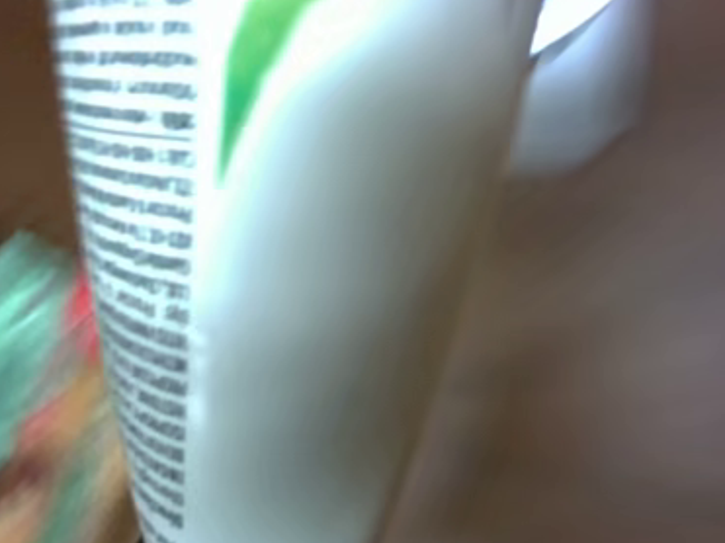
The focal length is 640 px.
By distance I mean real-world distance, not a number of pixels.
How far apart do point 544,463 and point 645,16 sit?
0.660 feet

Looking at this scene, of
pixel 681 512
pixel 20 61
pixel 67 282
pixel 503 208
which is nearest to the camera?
pixel 681 512

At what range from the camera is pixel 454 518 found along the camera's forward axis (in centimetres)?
28.9

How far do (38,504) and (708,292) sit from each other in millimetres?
344

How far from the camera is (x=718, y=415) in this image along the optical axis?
0.888ft

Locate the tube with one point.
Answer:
[280,274]

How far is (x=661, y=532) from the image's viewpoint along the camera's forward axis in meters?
0.268

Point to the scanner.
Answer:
(589, 57)

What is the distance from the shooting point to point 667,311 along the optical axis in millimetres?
282

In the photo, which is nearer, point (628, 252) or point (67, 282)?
point (628, 252)

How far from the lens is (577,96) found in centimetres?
27.4

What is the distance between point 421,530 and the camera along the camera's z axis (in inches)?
11.48

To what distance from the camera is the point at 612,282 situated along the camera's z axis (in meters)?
0.290

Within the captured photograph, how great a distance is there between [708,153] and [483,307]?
10.9cm

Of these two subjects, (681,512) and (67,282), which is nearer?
(681,512)

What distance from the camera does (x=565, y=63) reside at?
0.271 metres

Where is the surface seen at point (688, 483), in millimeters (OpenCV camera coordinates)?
(125, 83, 269)

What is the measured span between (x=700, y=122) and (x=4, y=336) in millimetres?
374

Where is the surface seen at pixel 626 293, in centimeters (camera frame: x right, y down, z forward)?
(10.8, 1.0, 28.7)
